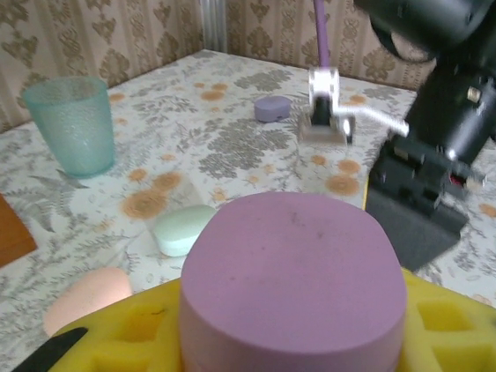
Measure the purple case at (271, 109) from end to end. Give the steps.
Physical size ~ 5.4 cm
Edges: (255, 109), (290, 109)
Apparent size = 290 - 255 = 35 px
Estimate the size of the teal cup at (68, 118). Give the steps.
Physical size ~ 11.3 cm
Edges: (62, 78), (79, 177)
Apparent size = sqrt((79 - 62)**2 + (177 - 78)**2) = 100 px
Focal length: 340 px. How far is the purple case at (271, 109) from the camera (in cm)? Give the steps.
Depth = focal length * physical size / apparent size = 340 * 5.4 / 35 = 52.5 cm
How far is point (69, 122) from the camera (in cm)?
34.2
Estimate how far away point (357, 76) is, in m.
0.747
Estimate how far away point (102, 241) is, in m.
0.316
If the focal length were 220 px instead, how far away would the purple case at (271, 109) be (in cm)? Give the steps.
Depth = focal length * physical size / apparent size = 220 * 5.4 / 35 = 33.9 cm
